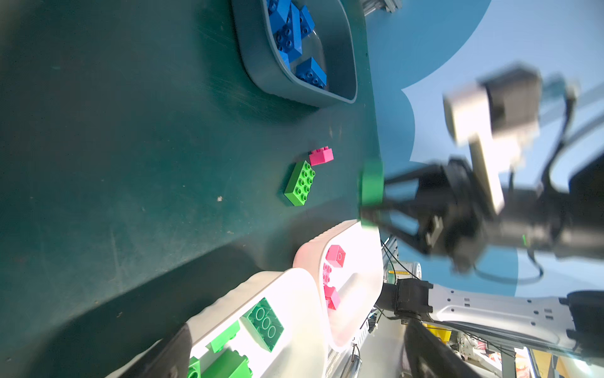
What lateral offset do the fingertips have to make up to be aligned with the small pink lego at 321,155 (mm)? No need to be exact. Use a full sentence. -> To line the gripper up with the small pink lego at 321,155, it needs to move 44 millimetres right.
Give the end-effector-frame move to the blue brick at 309,72, all three parts. [mm] No need to be exact. Use a full sentence. -> The three-part move needed to put the fingertips on the blue brick at 309,72 is 21 millimetres right, 108 millimetres up and 333 millimetres forward.
Does the hand's line of travel pass the green lego at 303,175 at a distance of 15 millimetres or less? -> no
